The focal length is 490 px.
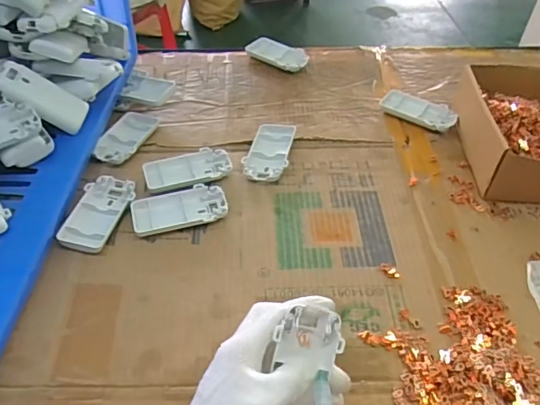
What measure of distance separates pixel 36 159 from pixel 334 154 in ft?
1.06

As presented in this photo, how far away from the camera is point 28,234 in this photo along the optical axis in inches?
17.36

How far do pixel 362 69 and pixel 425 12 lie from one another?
5.609ft

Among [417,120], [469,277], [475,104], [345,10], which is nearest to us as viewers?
[469,277]

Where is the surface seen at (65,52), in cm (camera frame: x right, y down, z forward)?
(-22.0, -16.1, 52.7)

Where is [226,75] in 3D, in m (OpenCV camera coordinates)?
(-0.062, -0.180, 0.696)

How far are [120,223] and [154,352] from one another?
14.3 centimetres

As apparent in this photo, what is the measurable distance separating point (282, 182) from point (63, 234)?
0.754ft

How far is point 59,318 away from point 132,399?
3.95 inches

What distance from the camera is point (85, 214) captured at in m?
0.49

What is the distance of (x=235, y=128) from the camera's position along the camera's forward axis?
2.013 ft

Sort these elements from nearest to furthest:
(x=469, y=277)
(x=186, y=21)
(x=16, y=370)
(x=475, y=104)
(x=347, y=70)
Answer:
(x=16, y=370), (x=469, y=277), (x=475, y=104), (x=347, y=70), (x=186, y=21)

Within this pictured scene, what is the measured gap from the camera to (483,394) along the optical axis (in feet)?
1.26

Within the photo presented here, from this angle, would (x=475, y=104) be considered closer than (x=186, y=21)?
Yes

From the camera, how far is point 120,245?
1.569 ft

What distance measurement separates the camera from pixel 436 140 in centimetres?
60.0

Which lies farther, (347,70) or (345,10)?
(345,10)

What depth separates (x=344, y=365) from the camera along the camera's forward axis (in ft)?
1.33

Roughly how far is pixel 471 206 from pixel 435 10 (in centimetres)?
196.3

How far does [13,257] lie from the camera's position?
42.4cm

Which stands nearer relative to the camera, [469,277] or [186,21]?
[469,277]

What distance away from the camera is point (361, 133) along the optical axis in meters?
0.61

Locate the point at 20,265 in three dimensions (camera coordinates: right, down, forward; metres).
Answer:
(-0.213, 0.054, 0.419)
